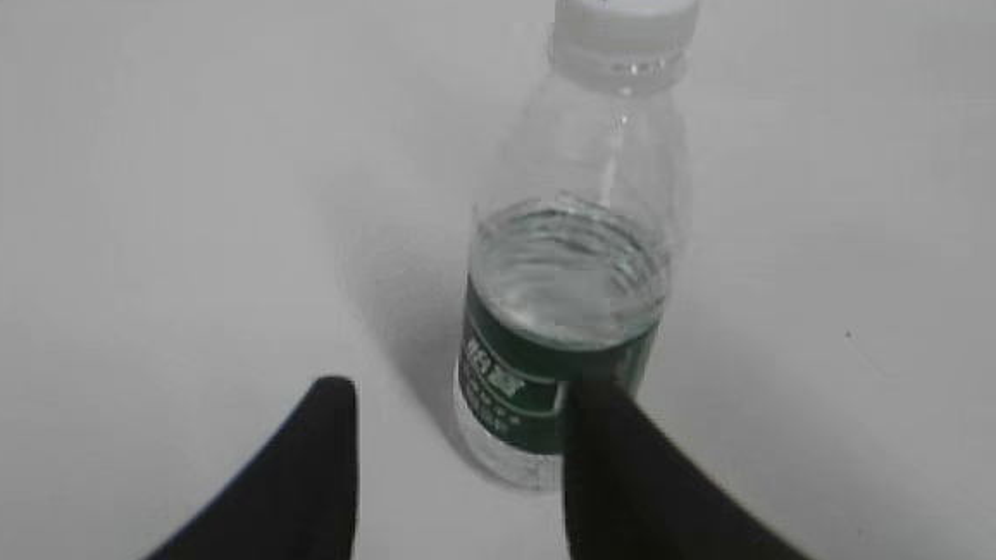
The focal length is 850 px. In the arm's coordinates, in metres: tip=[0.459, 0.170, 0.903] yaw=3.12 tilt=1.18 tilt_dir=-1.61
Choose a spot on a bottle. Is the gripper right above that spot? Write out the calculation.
Bottle: at (574, 302)
Going straight down, the gripper lands: below the image
Error right in the image ≈ 0.034 m
Error up in the image ≈ 0.084 m
Image right, in the arm's axes = (cos(yaw), sin(yaw)) = (cos(3.12), sin(3.12)) = (-1.000, 0.022)
Image up, in the arm's axes = (-sin(yaw), cos(yaw)) = (-0.022, -1.000)
Move = error right * image right + error up * image up = 0.034 * (-1.000, 0.022) + 0.084 * (-0.022, -1.000) = (-0.036, -0.083) m
Goal = tip + move = (0.459, 0.170) + (-0.036, -0.083) = (0.423, 0.087) m
Length of the move = sqrt((-0.036)^2 + (-0.083)^2) = 0.090 m
Lined up (within 0.02 m)? 0.090 >= 0.02, so no
